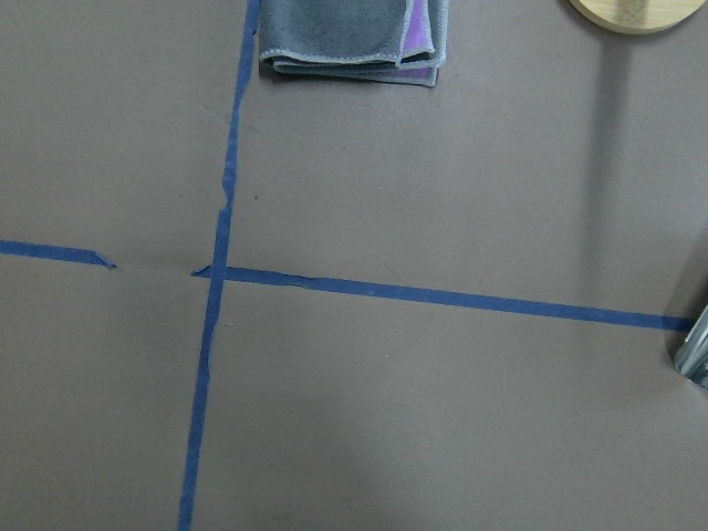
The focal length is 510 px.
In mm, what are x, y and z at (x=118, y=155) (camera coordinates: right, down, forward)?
(-174, -80, 375)

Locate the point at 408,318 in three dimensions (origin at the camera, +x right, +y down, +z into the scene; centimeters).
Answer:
(3.9, 4.0, 37.7)

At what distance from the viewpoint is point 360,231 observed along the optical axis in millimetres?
378

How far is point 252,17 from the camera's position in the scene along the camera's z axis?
379 mm

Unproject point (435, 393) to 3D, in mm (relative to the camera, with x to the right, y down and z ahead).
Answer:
(59, 95, 377)

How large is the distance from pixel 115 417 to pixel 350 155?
257 millimetres

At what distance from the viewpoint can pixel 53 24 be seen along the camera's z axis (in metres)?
0.376

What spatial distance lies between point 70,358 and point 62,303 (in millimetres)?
41

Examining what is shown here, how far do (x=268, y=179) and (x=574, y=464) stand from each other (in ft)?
1.013

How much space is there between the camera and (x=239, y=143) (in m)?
0.377

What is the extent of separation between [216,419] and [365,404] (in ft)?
0.359

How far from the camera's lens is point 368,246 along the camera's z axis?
0.378m

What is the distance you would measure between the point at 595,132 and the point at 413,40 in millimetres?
153

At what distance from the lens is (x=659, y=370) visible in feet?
1.248

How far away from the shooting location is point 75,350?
37.1 centimetres

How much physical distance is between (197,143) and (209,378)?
6.82 inches

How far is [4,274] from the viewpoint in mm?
371

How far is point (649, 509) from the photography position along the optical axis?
1.241 ft
